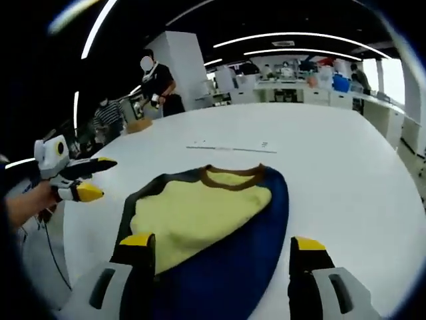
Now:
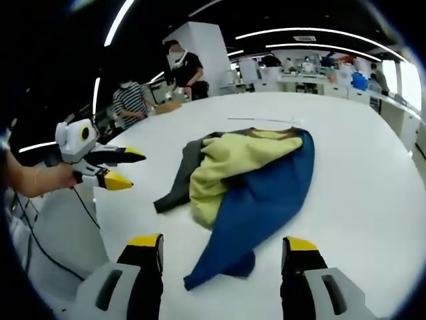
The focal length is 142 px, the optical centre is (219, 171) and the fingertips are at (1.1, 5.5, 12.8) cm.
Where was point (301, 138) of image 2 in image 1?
[269, 188]
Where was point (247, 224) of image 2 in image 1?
out of view
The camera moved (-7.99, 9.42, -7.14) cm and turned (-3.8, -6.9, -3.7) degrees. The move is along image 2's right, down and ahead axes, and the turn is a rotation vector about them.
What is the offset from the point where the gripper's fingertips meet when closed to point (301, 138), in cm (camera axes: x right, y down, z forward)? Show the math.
Same point in image 1: (269, 188)
Lens distortion: too large to triangulate
Estimated depth ≈ 27.2 cm
Right of the camera ≈ 18.1 cm
Down from the camera ≈ -7.4 cm
From the fingertips = (right, down, depth) − fingertips = (18.1, -7.4, 27.2) − (1.1, 5.5, 12.8) = (17.0, -12.9, 14.4) cm
Would closing now pinch that exact spot? no
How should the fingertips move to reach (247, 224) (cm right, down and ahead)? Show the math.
Same point in image 1: out of view, so can't triangulate
Estimated depth ≈ 15.5 cm
Right of the camera ≈ 3.3 cm
Down from the camera ≈ 6.2 cm
From the fingertips = (right, down, depth) − fingertips = (3.3, 6.2, 15.5) − (1.1, 5.5, 12.8) = (2.2, 0.7, 2.7) cm
Would closing now pinch that exact spot? no
